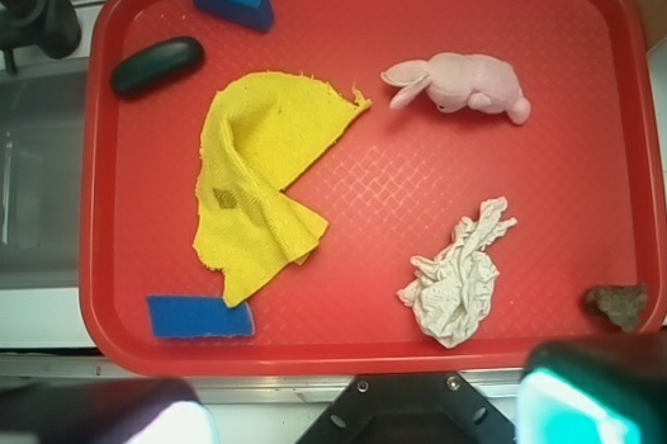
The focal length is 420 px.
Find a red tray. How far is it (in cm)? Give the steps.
Position in the image: (578, 174)
Endpoints: (83, 171), (658, 156)
Apparent span = √((658 - 83)² + (171 - 156)²) = 575 px
Physical span ≈ 40.8 cm
Depth = focal length × physical span / apparent span = 420 × 40.8 / 575 = 29.8 cm
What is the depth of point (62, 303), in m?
0.300
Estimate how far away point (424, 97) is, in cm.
29.8
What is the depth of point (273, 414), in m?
0.291
